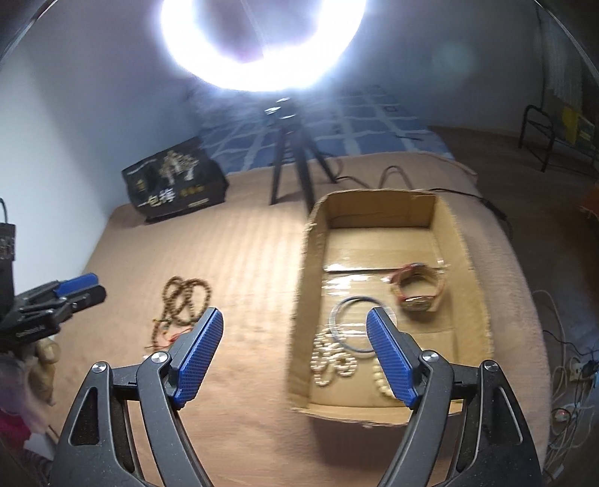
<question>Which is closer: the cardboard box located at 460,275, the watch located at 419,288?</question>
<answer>The cardboard box.</answer>
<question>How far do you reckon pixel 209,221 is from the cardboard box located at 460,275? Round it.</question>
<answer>43 cm.</answer>
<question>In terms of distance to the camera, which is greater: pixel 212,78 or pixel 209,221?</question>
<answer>Pixel 209,221.</answer>
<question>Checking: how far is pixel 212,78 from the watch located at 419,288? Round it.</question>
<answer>38 cm.</answer>
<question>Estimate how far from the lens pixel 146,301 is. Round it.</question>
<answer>33 cm.</answer>
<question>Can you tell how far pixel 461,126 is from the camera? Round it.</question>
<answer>117 cm.</answer>
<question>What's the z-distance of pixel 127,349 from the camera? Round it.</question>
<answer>27 cm.</answer>
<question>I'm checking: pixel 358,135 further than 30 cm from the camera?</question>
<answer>Yes.</answer>
